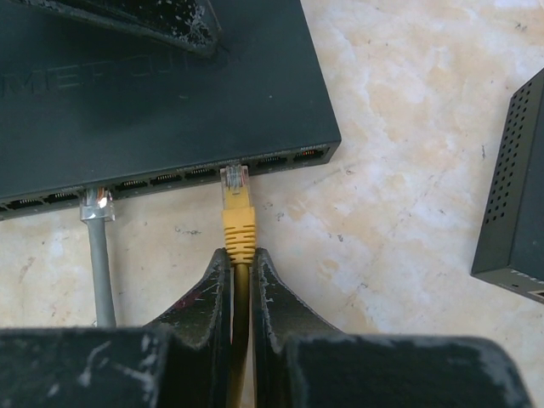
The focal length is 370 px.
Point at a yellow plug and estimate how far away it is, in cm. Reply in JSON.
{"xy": [238, 212], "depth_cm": 14.2}
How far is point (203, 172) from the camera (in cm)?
15.3
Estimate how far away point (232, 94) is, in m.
0.16
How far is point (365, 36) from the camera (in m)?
0.20
